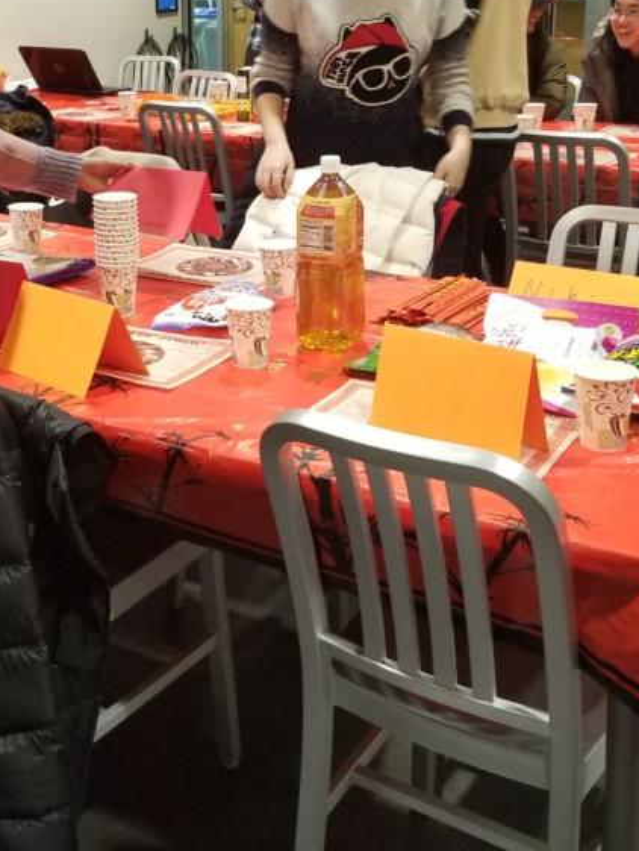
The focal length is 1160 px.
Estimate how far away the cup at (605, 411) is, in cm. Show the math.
Opposite edges: (605, 359), (605, 453)
Physical size: about 11.9 cm
Size in the image = 453 - 359 = 94 px
Depth = focal length * physical size / size in the image = 1160 * 11.9 / 94 = 146.9 cm
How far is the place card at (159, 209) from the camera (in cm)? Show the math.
Opposite edges: (108, 190), (213, 197)
Physical size: about 20.3 cm
Size in the image = sqrt((213 - 108)^2 + (197 - 190)^2) = 105 px
Depth = focal length * physical size / size in the image = 1160 * 20.3 / 105 = 224.3 cm
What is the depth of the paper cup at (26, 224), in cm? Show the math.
Opposite edges: (28, 201), (28, 253)
Physical size: about 11.5 cm
Size in the image = 253 - 201 = 52 px
Depth = focal length * physical size / size in the image = 1160 * 11.5 / 52 = 256.5 cm
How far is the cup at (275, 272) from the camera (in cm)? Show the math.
Opposite edges: (277, 238), (277, 299)
Physical size: about 11.6 cm
Size in the image = 299 - 238 = 61 px
Depth = focal length * physical size / size in the image = 1160 * 11.6 / 61 = 220.6 cm
